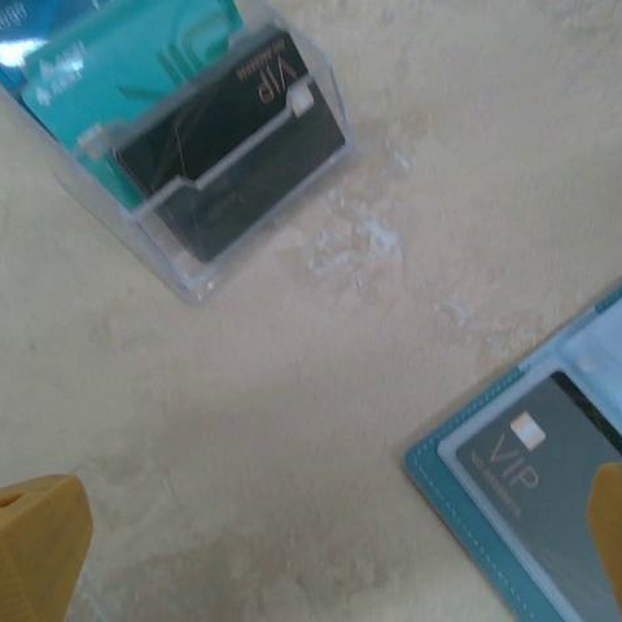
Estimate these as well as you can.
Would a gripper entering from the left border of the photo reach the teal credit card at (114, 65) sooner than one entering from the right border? yes
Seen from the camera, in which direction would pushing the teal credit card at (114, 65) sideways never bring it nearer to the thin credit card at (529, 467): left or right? left
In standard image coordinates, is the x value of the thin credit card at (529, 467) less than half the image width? no
